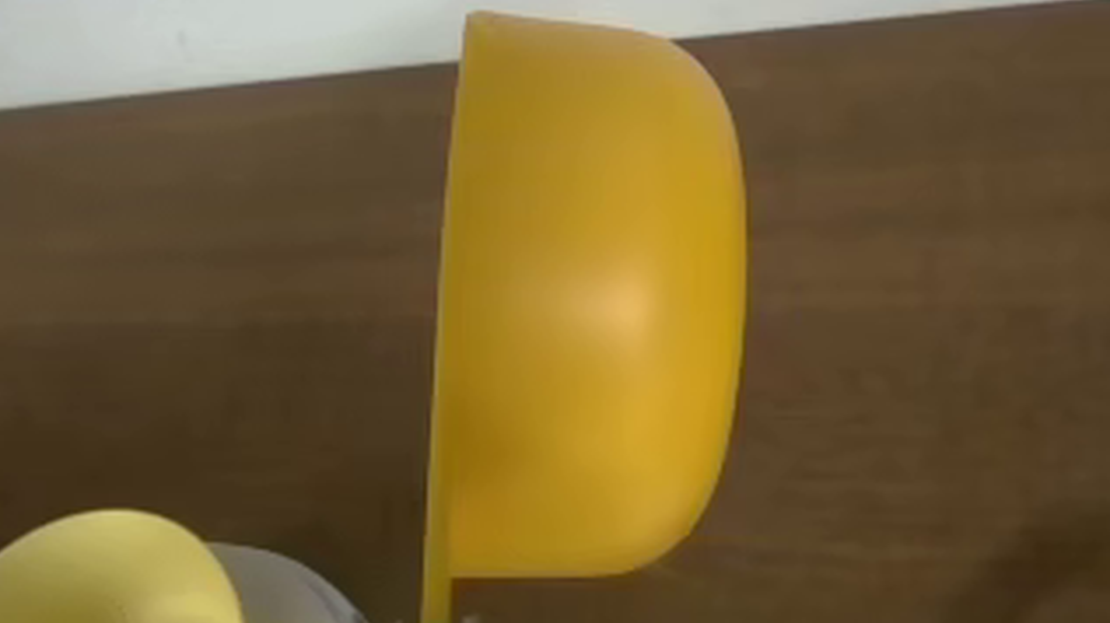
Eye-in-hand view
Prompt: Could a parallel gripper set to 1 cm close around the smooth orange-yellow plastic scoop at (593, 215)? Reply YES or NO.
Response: NO

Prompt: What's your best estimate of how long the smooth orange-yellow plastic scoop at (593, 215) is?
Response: In real life, the smooth orange-yellow plastic scoop at (593, 215) is about 5 cm long.

